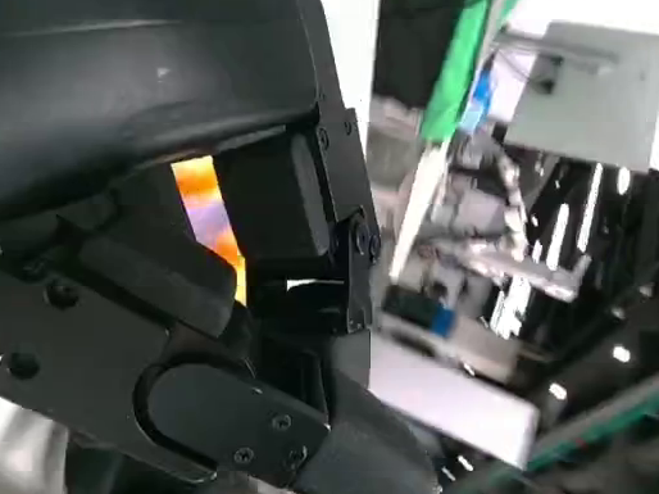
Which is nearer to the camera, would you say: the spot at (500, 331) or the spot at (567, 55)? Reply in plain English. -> The spot at (567, 55), by the look of it.
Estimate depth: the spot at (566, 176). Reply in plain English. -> 4.75 metres or so.
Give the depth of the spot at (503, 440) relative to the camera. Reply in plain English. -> Approximately 3.22 metres.
